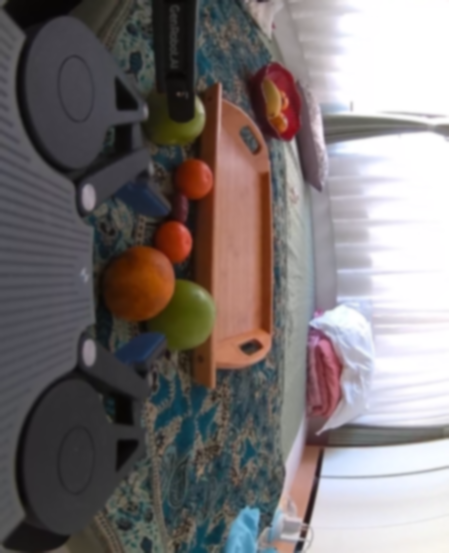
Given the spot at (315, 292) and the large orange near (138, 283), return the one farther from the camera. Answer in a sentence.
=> The more distant is the spot at (315, 292).
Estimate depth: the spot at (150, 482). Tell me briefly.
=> 17.5 cm or so.
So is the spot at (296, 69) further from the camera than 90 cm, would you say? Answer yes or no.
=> yes
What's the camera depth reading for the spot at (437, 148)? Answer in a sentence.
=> I'd say 134.3 cm.
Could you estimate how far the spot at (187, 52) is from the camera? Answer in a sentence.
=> I'd say 10.9 cm.
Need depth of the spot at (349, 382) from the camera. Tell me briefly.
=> Roughly 129.7 cm from the viewpoint.
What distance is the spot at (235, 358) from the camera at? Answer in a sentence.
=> That's 30.7 cm.
